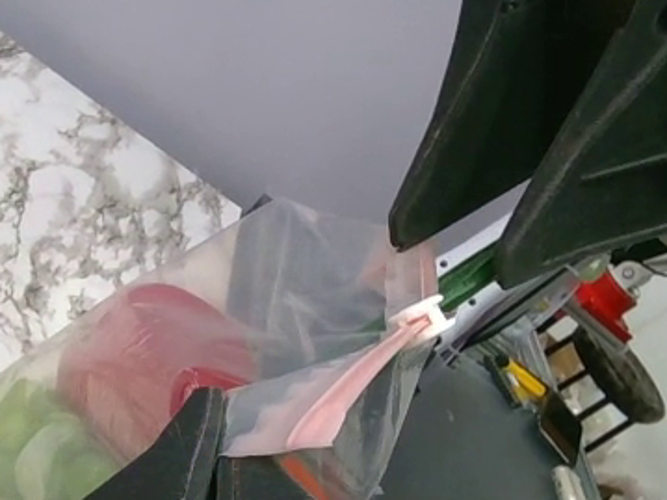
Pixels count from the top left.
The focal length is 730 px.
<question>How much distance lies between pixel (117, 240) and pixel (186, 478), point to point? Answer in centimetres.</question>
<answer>About 53.6 cm.</answer>
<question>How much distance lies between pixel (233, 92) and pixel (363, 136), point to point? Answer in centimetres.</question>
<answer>About 14.5 cm.</answer>
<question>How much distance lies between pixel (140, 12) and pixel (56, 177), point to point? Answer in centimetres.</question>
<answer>About 20.5 cm.</answer>
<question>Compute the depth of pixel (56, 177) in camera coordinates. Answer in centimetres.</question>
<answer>About 60.0 cm.</answer>
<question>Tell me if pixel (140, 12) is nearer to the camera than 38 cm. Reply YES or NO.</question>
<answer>NO.</answer>
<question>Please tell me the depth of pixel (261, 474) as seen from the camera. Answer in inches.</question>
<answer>About 3.8 in.</answer>
